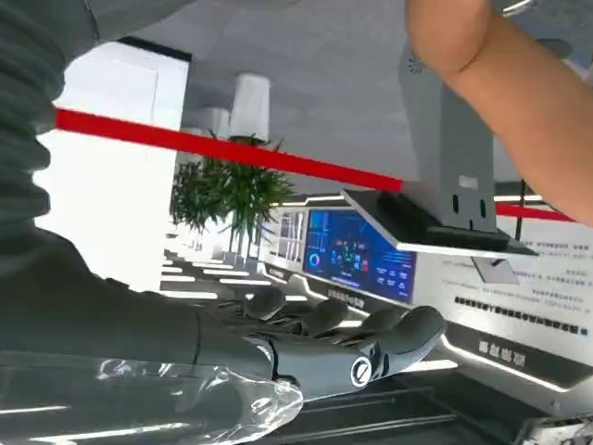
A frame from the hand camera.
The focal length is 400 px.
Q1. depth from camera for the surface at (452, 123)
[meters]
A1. 1.028 m.

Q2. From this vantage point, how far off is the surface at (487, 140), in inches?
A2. 42.4 in.

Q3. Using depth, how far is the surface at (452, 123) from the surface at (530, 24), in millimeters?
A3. 1186 mm.

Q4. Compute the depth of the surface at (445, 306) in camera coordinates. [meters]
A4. 5.306 m.

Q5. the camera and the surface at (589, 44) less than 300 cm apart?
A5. Yes.

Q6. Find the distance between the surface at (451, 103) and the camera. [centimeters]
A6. 103.3 cm.

